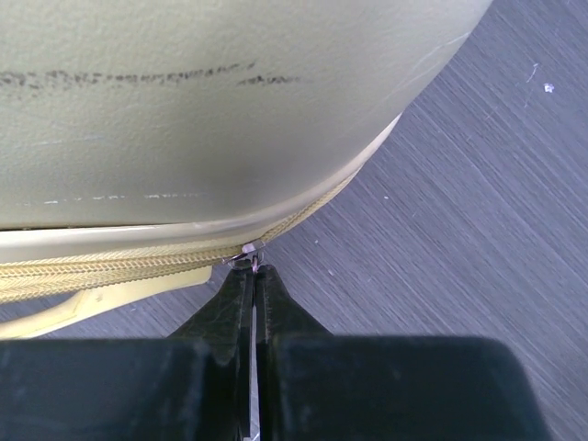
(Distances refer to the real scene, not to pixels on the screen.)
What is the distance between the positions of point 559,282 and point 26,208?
331 mm

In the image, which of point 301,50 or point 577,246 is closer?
point 301,50

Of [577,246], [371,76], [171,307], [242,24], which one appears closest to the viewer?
[242,24]

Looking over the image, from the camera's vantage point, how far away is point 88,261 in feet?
0.334

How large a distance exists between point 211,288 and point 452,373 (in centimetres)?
21.8

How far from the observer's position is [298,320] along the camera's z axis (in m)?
0.091

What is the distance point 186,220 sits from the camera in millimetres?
105

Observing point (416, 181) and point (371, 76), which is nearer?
point (371, 76)

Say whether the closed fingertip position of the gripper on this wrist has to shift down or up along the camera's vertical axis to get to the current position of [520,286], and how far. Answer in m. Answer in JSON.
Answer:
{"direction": "down", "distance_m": 0.026}

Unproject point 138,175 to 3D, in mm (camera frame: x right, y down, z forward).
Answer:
(-34, -10, 83)

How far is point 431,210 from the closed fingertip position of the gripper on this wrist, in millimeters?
173

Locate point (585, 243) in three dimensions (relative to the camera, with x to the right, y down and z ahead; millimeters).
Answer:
(213, 17, 306)

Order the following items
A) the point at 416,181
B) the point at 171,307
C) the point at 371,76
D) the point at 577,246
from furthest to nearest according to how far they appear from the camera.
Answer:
the point at 577,246
the point at 416,181
the point at 171,307
the point at 371,76

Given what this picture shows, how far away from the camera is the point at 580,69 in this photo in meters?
0.326

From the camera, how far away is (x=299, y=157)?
101 millimetres

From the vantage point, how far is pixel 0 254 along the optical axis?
0.088 meters

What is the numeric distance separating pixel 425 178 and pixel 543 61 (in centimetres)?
14.2

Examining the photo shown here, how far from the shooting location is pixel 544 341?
287 millimetres

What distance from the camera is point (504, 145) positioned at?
0.988 ft

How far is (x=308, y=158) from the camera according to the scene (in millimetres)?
103

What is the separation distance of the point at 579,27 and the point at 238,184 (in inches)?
14.32

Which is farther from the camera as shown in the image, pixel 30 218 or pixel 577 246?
pixel 577 246

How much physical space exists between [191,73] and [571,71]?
0.358 meters

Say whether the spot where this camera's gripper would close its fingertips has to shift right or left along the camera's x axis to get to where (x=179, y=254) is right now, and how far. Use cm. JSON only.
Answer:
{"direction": "left", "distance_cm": 1.8}

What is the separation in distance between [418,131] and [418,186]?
0.128 ft

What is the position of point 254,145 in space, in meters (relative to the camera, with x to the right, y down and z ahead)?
(-0.009, -0.017, 0.089)

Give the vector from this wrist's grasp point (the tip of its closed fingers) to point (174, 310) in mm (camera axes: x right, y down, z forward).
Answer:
(-57, 34, 84)
